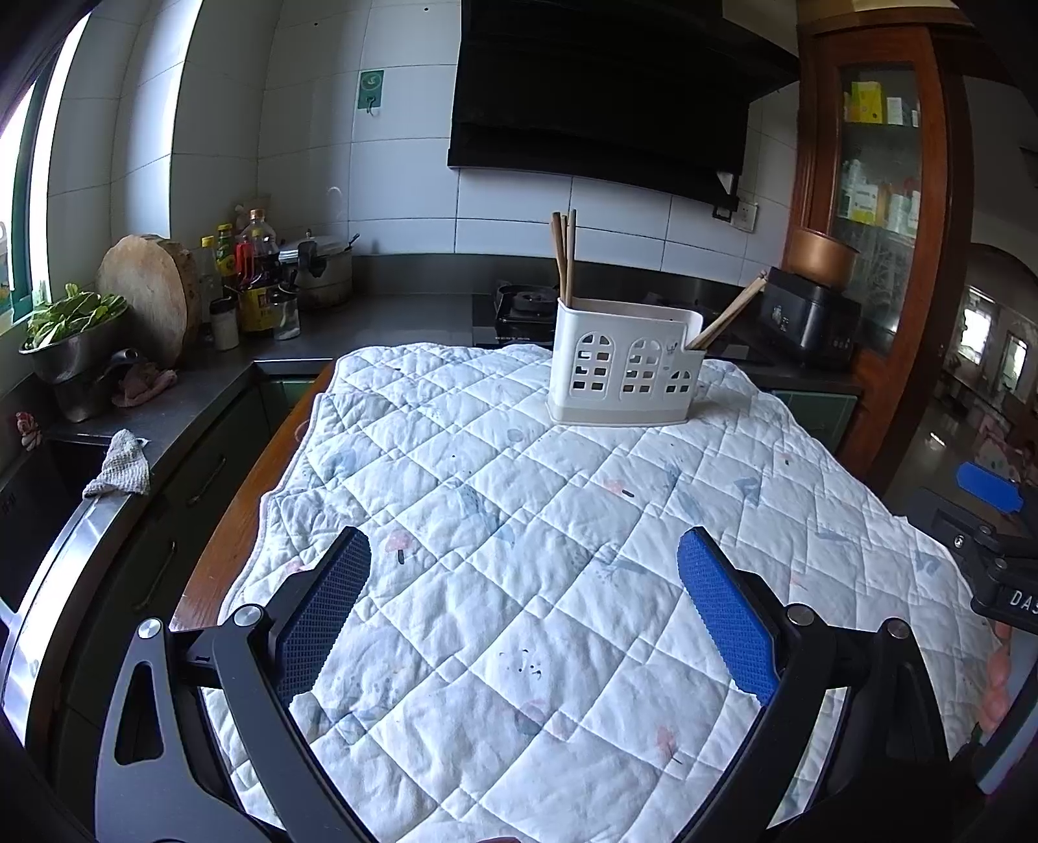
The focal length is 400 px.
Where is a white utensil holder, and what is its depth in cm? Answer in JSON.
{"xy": [621, 364], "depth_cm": 45.2}
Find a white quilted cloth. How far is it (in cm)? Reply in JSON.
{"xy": [524, 674], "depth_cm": 21.5}
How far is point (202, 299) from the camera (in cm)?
66.0
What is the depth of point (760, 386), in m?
0.82
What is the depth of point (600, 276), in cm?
115.7
